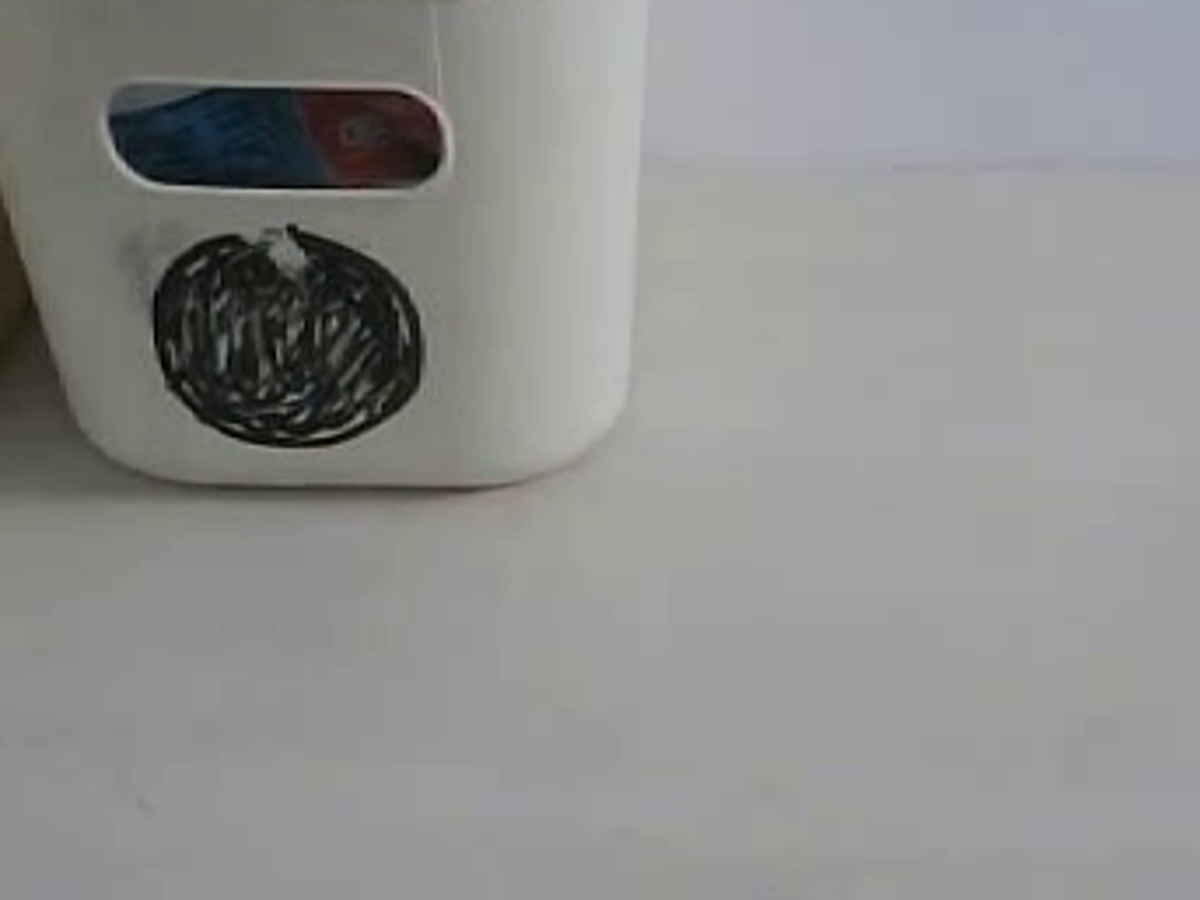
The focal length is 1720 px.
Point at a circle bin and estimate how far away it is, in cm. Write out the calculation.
Pixel: (460, 362)
Edge pixels: (17, 226), (642, 127)
Apparent size = √((642 − 17)² + (226 − 127)²) = 633 px
Physical size ≈ 15.6 cm
Distance from the camera = focal length × physical size ÷ apparent size = 1720 × 15.6 ÷ 633 = 42.4 cm
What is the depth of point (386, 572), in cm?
44.5
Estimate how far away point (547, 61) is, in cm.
40.1
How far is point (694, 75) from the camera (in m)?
0.639
